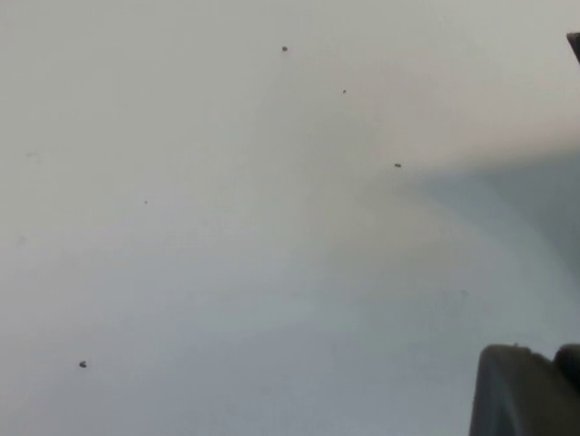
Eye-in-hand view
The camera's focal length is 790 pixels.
point (362, 120) or point (291, 20) nearer to camera -> point (362, 120)
depth from camera for point (574, 337)
Measure in cm. Digits only. -> 26.8
From this vantage point, how far off is point (453, 424)? Measure in cm. Digits only. -> 24.6
Find the depth of point (159, 75). Measure in cm. Digits only. -> 41.0
Between point (291, 20) and point (159, 75), how far is it? Measure in cm. Digits only. -> 8.1
what is distance of point (478, 254) to the camera
Measure in cm. Digits only. -> 29.7
Quick one: depth of point (368, 204)? Measure in cm. Digits only. -> 32.2
